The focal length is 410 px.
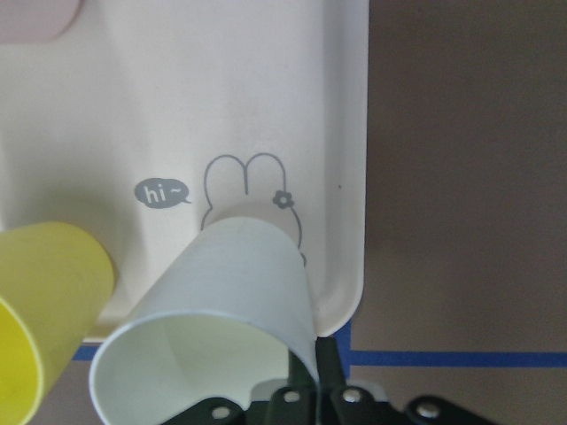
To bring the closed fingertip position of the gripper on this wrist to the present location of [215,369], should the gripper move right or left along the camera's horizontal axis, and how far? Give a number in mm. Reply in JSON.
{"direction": "left", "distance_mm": 44}

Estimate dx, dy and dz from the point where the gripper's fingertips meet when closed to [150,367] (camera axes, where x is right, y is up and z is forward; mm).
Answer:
(-68, -6, 9)

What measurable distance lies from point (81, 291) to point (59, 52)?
0.374 ft

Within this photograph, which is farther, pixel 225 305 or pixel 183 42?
pixel 183 42

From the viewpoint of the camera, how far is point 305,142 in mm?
204

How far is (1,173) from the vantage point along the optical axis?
21.4cm

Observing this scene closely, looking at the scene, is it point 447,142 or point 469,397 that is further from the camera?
point 469,397

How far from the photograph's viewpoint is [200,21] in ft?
0.625

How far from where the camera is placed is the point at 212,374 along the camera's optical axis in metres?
0.183

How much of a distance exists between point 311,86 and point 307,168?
4.0 cm

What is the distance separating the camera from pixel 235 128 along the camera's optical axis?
20.4cm

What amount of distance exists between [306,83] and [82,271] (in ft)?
0.454

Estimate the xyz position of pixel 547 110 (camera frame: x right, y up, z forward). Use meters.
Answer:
(0.125, 0.050, 0.197)

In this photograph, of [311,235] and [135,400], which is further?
[311,235]

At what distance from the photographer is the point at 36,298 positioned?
0.156 metres

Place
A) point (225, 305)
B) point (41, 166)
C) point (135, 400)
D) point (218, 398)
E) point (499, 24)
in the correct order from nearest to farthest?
point (218, 398), point (225, 305), point (135, 400), point (499, 24), point (41, 166)

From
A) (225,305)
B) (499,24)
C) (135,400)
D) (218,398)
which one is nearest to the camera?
(218,398)

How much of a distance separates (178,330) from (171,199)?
0.068m

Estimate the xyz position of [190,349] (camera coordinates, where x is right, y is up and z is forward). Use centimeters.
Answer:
(-4.3, -6.1, 18.5)

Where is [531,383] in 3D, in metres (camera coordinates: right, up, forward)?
(0.143, -0.099, 0.239)

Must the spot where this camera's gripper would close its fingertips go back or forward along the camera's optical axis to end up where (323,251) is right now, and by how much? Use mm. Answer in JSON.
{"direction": "forward", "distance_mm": 60}

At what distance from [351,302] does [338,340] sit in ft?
0.109

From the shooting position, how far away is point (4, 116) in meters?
0.206

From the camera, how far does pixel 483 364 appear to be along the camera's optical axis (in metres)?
0.236

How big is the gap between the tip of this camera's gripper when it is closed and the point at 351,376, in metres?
0.095

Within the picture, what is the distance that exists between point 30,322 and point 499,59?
22.5cm

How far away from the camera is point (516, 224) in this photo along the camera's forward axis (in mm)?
213
